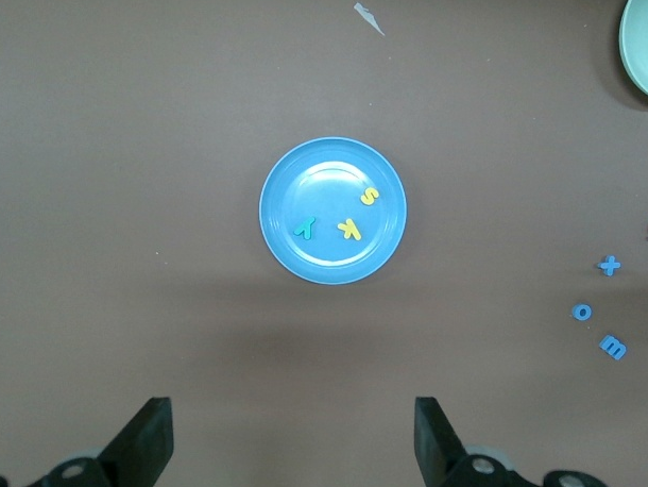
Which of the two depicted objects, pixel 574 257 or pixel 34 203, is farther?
pixel 574 257

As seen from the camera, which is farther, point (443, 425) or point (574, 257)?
point (574, 257)

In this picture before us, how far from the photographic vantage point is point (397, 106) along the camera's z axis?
1.848ft

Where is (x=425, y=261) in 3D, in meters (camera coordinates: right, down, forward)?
(0.146, 0.025, 0.592)

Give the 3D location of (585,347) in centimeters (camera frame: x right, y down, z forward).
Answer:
(39.7, 15.7, 61.9)

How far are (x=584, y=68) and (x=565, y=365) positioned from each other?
0.429 meters

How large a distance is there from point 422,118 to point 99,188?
0.452 meters

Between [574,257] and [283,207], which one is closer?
[283,207]

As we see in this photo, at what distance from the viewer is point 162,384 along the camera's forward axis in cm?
59.5

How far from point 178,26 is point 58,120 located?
0.204m

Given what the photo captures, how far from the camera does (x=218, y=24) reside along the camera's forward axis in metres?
0.540

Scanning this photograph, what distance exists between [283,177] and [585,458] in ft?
2.097

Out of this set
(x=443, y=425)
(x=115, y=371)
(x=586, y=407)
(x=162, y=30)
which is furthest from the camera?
(x=586, y=407)

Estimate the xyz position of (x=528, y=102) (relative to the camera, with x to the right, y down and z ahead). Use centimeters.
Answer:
(28.3, -19.5, 57.1)

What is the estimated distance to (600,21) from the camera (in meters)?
0.562

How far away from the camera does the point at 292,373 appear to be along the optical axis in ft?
1.973

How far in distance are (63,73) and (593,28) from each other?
0.713m

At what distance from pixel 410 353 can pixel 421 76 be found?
1.286ft

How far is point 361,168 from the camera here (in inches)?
22.12

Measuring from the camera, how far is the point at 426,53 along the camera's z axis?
55.6cm

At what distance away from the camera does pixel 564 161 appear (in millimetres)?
583

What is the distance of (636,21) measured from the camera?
1.814 ft

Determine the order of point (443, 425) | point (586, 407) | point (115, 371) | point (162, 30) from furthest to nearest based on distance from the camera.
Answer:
1. point (586, 407)
2. point (115, 371)
3. point (162, 30)
4. point (443, 425)
